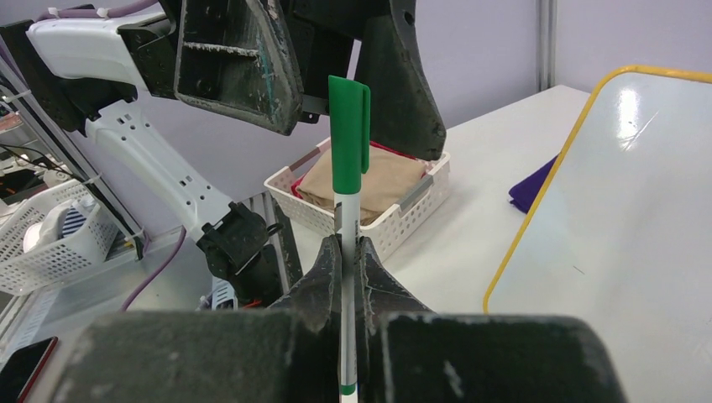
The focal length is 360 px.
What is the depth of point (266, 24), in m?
0.123
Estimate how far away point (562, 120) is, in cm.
72.6
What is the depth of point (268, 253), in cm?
63.2
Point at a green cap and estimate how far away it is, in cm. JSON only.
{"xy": [349, 94], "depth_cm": 12.1}
